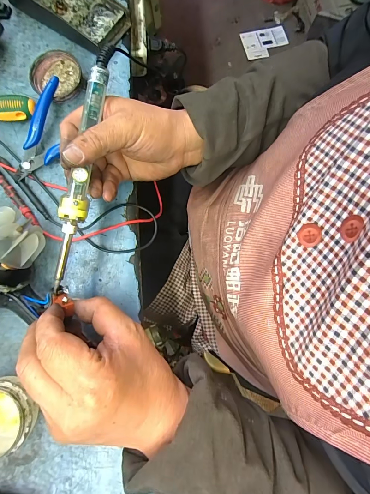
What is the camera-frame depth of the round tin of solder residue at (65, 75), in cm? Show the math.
Edge pixels: (29, 76), (82, 76)
Physical span across the view ≈ 6.8 cm
Span in the image = 82 − 29 = 53 px
Focal length ≈ 270 px
Depth = focal length × physical span ÷ span in the image = 270 × 6.8 ÷ 53 = 34.6 cm
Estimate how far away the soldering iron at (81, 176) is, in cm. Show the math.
Edge pixels: (106, 46), (56, 295)
Physical span across the view ≈ 23.4 cm
Span in the image = √((106 − 56)² + (295 − 46)²) = 254 px
Depth = focal length × physical span ÷ span in the image = 270 × 23.4 ÷ 254 = 24.9 cm
